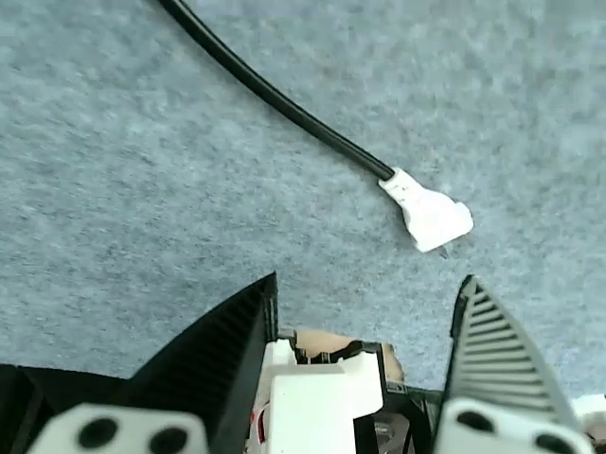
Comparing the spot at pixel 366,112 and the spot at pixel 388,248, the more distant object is the spot at pixel 388,248.
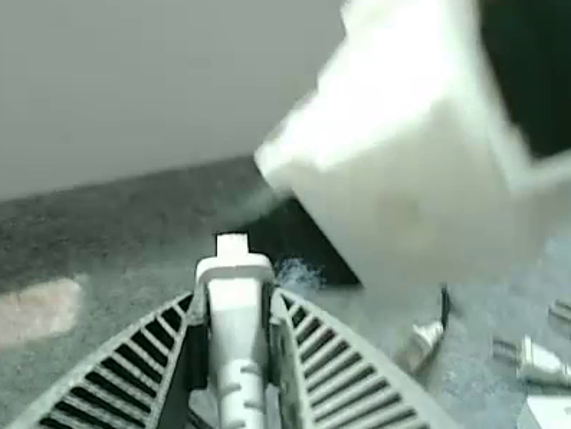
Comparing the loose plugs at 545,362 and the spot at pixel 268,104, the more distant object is the spot at pixel 268,104.
